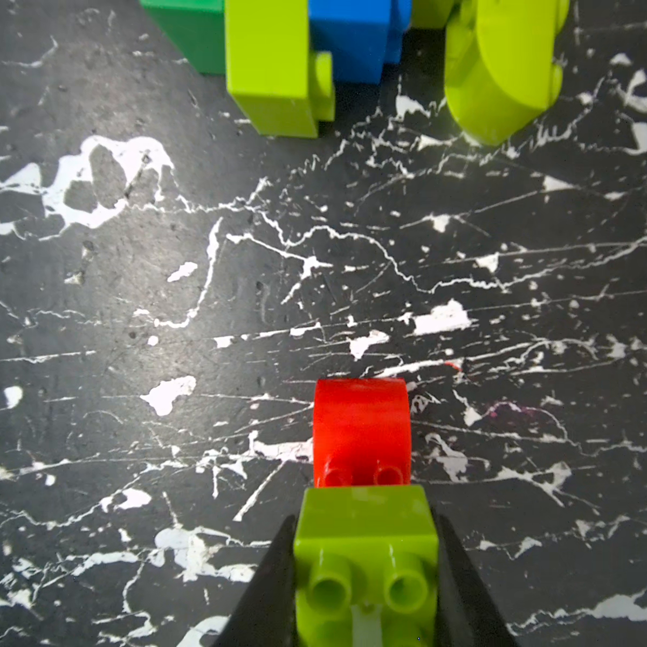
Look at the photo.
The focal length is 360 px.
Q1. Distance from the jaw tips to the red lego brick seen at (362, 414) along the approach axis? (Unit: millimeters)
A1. Something like 23 mm.

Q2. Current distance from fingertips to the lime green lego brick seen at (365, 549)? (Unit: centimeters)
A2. The gap is 2.0 cm.

